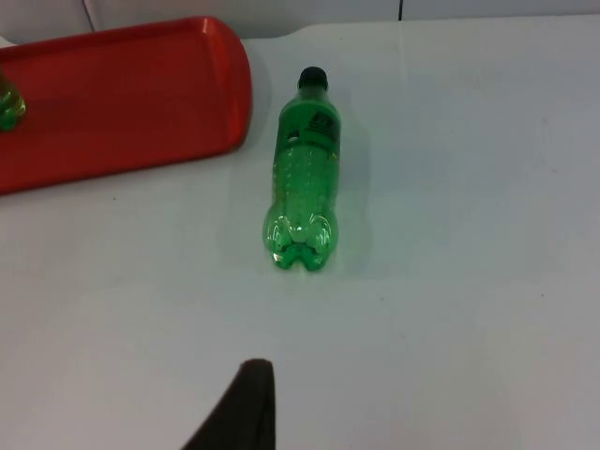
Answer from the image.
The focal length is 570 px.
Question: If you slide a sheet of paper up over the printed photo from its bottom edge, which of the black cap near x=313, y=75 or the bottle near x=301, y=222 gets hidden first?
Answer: the bottle

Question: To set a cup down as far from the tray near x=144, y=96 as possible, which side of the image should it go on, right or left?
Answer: right

